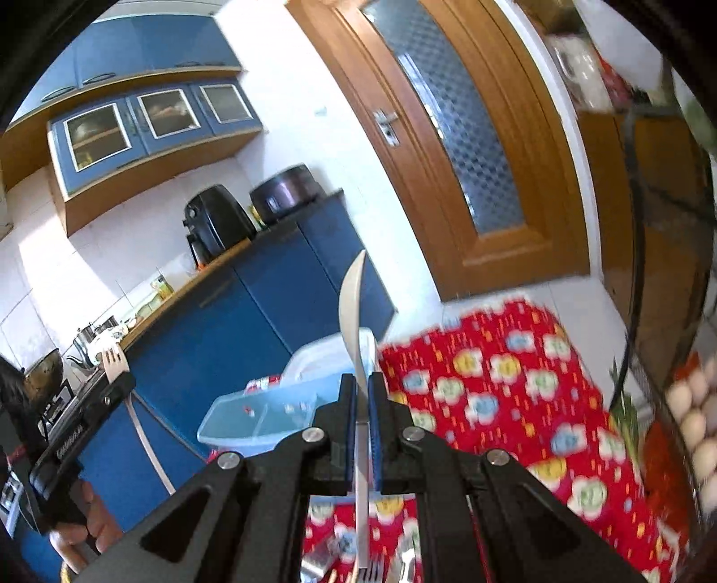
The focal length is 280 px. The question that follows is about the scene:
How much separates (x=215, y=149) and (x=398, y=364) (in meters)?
1.361

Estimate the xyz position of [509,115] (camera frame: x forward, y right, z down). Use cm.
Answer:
(79.7, 62.4, -81.7)

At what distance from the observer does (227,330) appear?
733 mm

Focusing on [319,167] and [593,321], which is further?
[319,167]

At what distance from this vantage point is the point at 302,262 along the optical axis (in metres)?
1.047

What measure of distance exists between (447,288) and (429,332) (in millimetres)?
1092

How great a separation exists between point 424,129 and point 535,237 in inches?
27.88

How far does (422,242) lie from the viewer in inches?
51.62

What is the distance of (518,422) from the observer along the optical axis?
22.7 cm

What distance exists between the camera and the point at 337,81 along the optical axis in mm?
937

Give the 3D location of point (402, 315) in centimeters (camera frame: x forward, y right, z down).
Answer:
(160.4, 25.4, 2.0)

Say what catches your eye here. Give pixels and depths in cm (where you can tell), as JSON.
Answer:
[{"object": "cream spoon", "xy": [352, 309]}, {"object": "red smiley-flower tablecloth", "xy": [515, 395], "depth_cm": 25.7}]

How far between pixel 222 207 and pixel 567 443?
1.178m

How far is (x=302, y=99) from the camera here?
3.461 ft

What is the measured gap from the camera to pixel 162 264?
98.3cm

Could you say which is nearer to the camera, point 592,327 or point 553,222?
point 592,327

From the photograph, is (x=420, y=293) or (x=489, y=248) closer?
(x=489, y=248)

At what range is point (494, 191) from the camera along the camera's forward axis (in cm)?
103.8
